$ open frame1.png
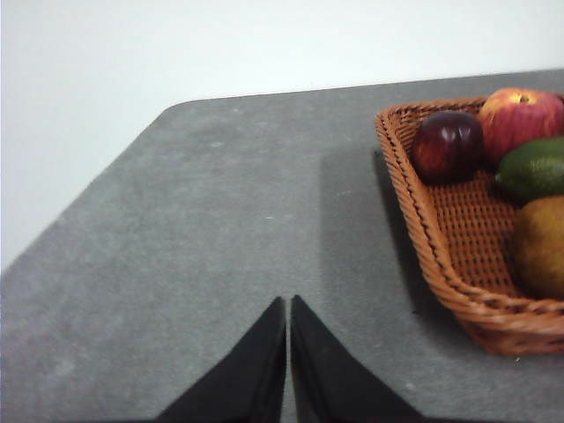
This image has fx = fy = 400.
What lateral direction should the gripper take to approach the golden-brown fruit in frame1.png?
right
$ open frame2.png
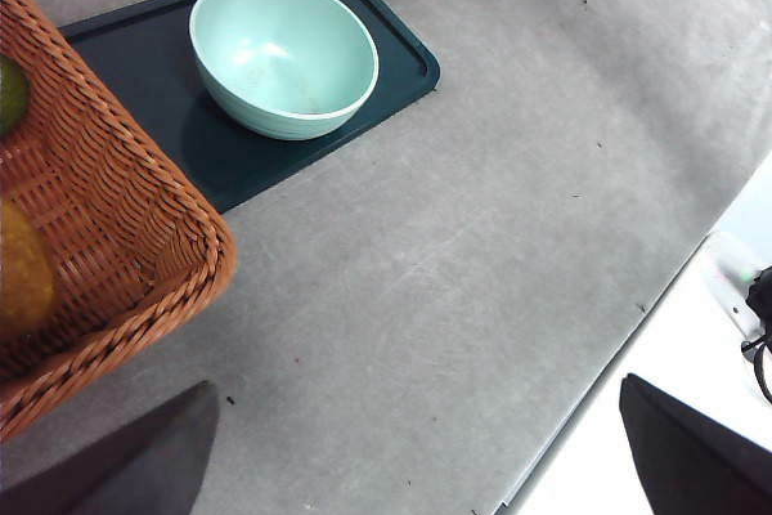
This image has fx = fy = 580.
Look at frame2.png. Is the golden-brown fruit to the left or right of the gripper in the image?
left
